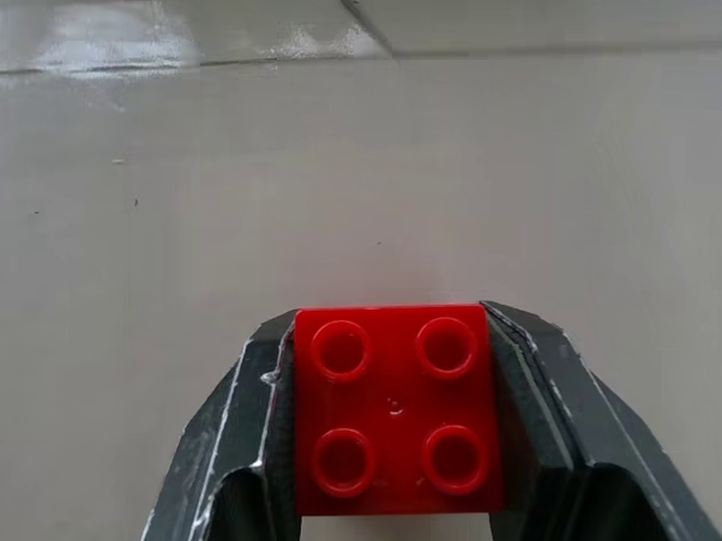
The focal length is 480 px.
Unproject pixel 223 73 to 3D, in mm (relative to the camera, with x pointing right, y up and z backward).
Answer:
(-38, 54, -129)

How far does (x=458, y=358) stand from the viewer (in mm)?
78

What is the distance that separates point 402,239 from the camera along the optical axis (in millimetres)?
115

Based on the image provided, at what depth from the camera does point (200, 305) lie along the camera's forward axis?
0.108 metres

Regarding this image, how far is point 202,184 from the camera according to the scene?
118 mm

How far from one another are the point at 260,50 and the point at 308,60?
0.014m

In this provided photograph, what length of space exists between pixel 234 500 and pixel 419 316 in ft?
0.130

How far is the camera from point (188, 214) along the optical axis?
0.115 meters

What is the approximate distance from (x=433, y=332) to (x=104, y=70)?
116 millimetres

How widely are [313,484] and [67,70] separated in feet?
0.413

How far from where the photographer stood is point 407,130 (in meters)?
0.127

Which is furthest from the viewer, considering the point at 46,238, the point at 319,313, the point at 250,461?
the point at 46,238

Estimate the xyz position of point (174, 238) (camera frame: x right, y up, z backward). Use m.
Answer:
(-0.045, 0.008, -0.113)

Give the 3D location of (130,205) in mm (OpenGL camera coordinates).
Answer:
(-57, 16, -114)

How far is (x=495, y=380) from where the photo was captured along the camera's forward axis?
0.076 m

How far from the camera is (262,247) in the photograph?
0.113 meters

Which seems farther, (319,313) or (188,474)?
(319,313)

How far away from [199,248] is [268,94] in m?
0.047

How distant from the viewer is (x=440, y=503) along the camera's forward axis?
0.072 m

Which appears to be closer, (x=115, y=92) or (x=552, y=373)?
(x=552, y=373)

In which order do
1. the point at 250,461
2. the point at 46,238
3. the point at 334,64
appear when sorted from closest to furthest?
1. the point at 250,461
2. the point at 46,238
3. the point at 334,64

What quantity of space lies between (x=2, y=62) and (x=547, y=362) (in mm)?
154

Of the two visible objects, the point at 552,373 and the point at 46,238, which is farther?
the point at 46,238
